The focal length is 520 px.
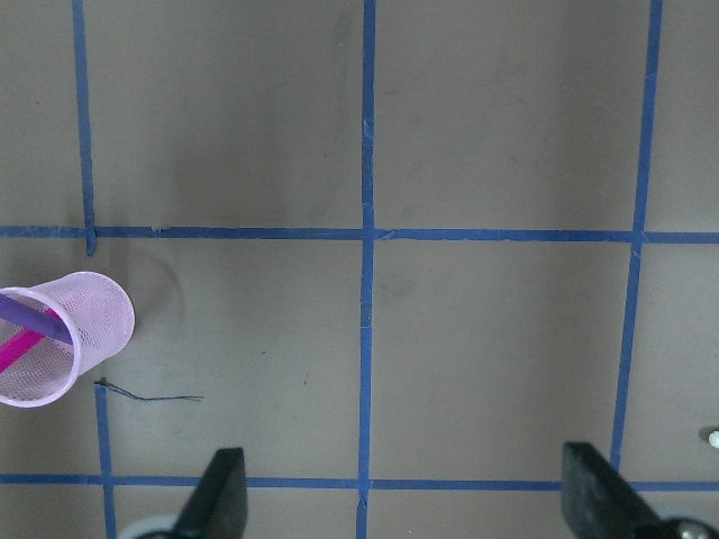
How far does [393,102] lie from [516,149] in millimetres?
113

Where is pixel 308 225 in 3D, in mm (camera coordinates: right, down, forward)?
(-47, -39, 462)

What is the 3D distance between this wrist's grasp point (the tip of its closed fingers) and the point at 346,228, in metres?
0.318

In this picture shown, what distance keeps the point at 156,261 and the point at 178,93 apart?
14.7 centimetres

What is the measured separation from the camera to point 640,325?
475 mm

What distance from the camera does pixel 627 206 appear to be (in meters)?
0.458

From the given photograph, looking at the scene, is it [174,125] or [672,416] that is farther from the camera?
[672,416]

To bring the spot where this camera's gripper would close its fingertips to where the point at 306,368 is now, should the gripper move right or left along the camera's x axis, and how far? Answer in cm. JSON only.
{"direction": "left", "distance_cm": 6.3}

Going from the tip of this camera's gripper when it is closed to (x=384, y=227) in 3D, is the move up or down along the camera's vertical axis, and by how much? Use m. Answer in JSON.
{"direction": "up", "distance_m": 0.095}

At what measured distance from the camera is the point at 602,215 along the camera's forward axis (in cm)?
45.9

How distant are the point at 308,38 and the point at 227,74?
0.245 ft

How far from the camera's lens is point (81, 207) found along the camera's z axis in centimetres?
46.1

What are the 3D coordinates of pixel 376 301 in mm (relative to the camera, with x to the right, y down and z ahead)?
(14, 29, 473)

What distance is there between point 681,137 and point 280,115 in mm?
345

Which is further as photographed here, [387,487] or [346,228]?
[387,487]

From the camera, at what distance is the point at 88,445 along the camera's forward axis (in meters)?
0.497

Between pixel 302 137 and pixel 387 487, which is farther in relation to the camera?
pixel 387 487

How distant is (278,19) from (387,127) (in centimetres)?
12.6

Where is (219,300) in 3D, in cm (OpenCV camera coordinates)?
(-12.9, 2.8, 47.4)

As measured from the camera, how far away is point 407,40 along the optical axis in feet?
1.434

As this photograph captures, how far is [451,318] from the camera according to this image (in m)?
0.475

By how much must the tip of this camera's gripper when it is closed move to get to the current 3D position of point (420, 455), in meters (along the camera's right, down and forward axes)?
(0.044, 0.119, 0.337)

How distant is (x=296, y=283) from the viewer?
1.545 feet

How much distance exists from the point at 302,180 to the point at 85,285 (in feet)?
0.661

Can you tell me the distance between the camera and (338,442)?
495mm
